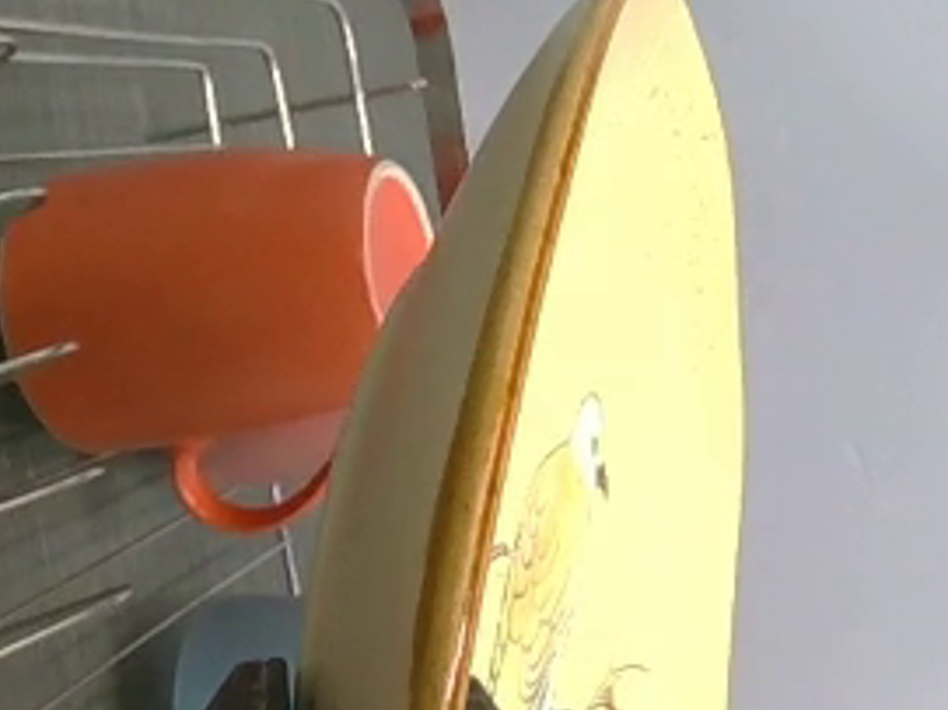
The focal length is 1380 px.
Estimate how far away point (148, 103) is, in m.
0.501
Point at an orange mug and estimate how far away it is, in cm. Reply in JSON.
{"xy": [218, 288], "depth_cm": 35.0}
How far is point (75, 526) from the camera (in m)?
0.443
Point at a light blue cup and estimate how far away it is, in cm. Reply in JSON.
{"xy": [257, 624], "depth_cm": 44.7}
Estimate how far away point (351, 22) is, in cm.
68.2
